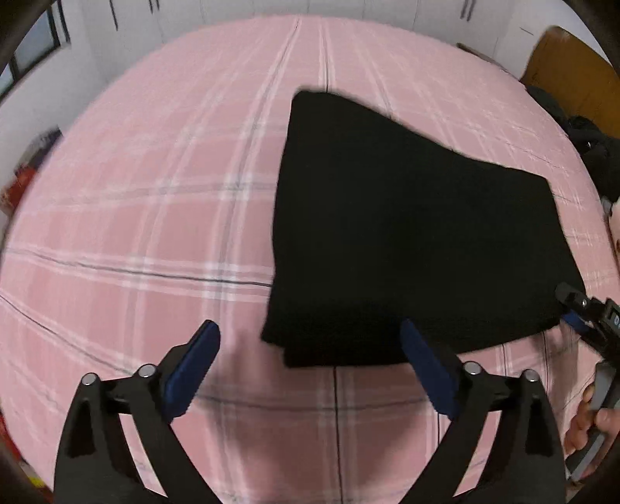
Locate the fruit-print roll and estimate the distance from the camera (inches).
I don't see the fruit-print roll anywhere in the frame.
what is distance of the spot at pixel (262,387) to the camera
(Unit: inches) No need to be exact.
I'd estimate 5 in.
Okay, the pink plaid bed @ (154,216) versus the spot at pixel (211,149): which one's closer to the camera?
It's the pink plaid bed @ (154,216).
How far back from the lens is the spot at pixel (221,170)? (Unit: inches) No need to be exact.
8 in or so.
